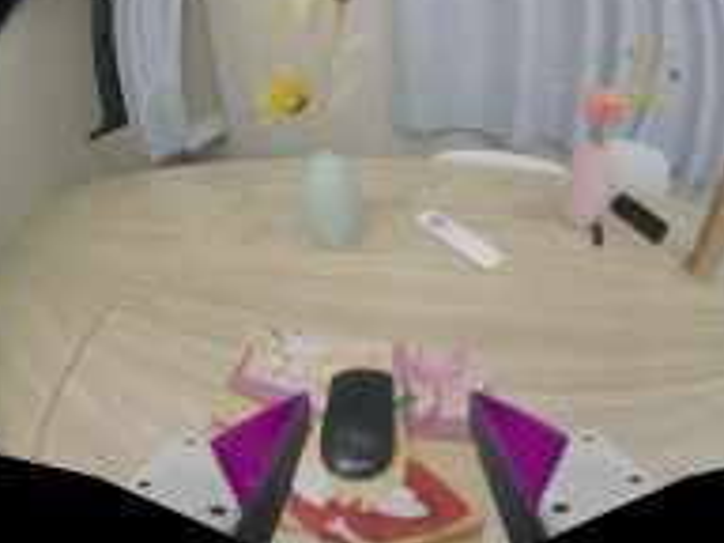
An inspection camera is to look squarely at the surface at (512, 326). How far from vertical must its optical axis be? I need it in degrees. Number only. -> 0
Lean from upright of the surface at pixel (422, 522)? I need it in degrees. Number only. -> 90
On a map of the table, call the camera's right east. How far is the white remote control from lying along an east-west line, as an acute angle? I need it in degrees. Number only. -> 57
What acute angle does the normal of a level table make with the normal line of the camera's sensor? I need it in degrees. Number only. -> 48
